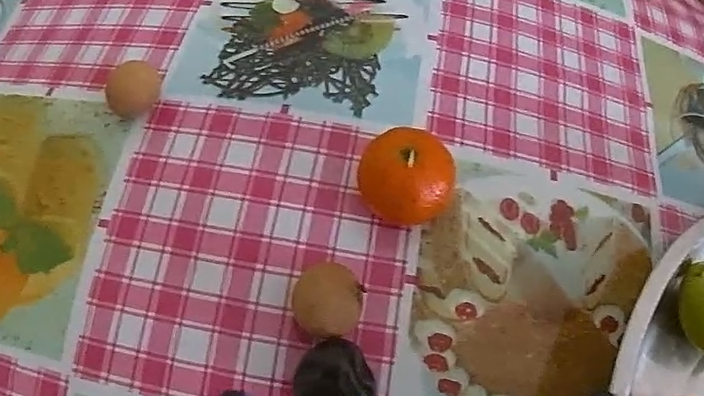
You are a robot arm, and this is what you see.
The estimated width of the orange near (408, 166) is 1.4 inches.
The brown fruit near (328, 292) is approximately 1.0 inches in width.
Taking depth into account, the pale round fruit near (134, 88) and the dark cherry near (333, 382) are 5.8 inches apart.
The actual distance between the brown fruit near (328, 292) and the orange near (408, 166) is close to 2.1 inches.
